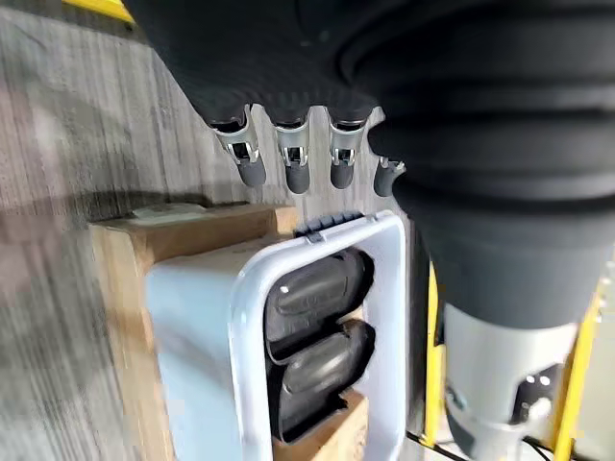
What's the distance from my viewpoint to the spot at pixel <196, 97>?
I'd estimate 8.8 centimeters.
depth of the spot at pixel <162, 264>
Close to 47.5 centimeters.
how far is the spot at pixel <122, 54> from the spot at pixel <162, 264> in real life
The distance is about 45.3 centimeters.
